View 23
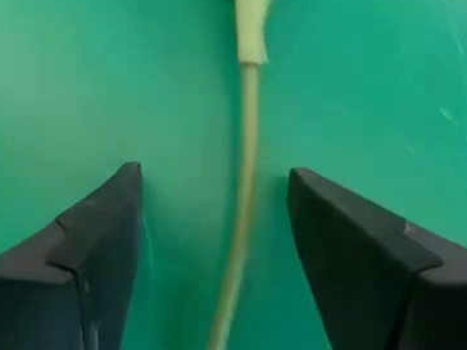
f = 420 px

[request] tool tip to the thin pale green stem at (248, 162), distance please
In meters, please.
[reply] about 0.01 meters
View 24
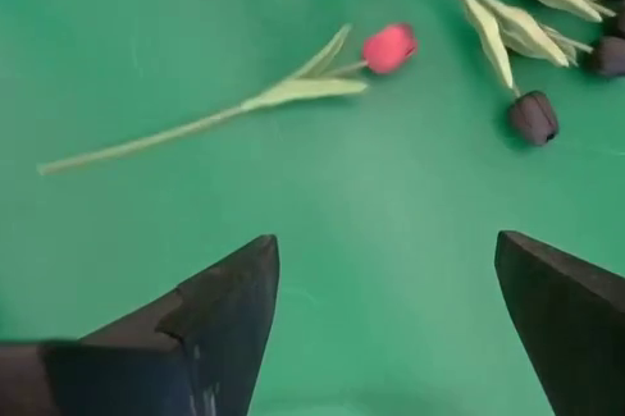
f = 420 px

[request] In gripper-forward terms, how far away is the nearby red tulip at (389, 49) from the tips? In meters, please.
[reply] about 0.26 meters
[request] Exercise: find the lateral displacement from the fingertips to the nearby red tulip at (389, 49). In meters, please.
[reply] right: 0.03 meters
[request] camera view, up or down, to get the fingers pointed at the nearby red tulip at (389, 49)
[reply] up
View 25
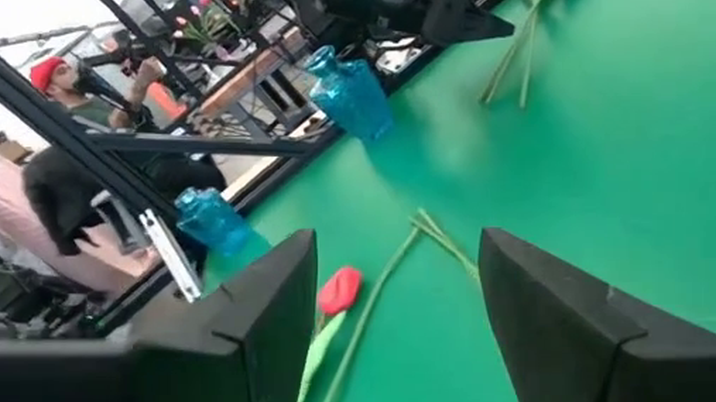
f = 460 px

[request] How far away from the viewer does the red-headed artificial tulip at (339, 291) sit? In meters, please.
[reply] about 0.38 meters
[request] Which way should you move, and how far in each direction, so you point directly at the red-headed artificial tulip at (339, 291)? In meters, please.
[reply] left: 0.03 meters, down: 0.17 meters
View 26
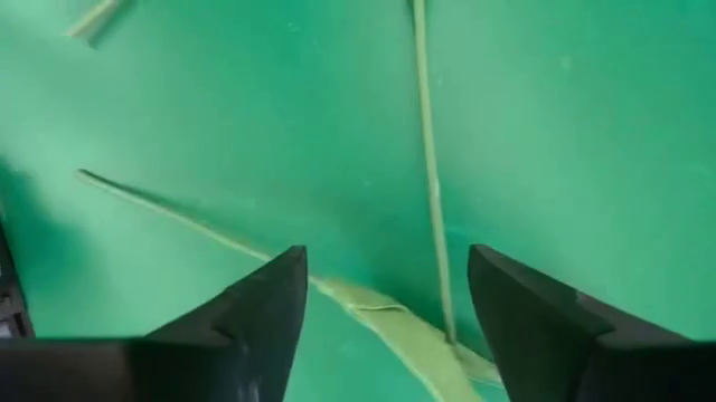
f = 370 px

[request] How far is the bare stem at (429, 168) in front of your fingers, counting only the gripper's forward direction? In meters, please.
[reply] about 0.07 meters
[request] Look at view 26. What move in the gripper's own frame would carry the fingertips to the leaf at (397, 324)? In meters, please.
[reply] right: 0.01 meters, down: 0.06 meters, forward: 0.04 meters
